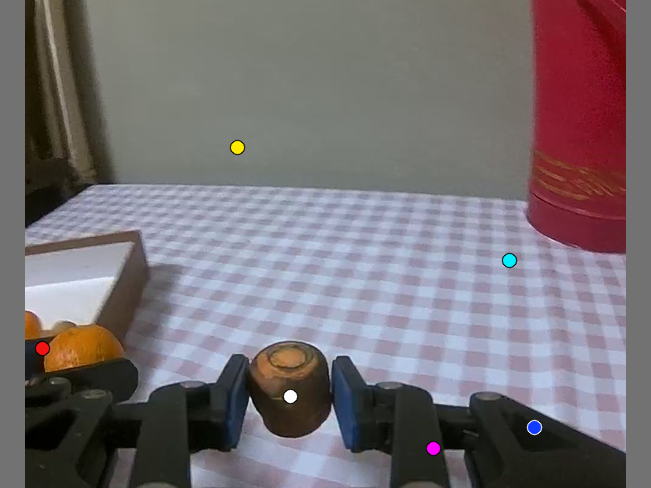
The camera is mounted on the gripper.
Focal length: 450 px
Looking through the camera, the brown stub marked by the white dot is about 5.1 in away.
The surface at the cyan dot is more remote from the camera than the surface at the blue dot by 12.0 in.
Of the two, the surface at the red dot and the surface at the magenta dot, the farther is the surface at the red dot.
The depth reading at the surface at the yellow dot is 25.4 in.
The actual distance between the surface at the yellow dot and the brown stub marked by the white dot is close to 22.1 in.
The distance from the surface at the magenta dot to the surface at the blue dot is 0.9 in.
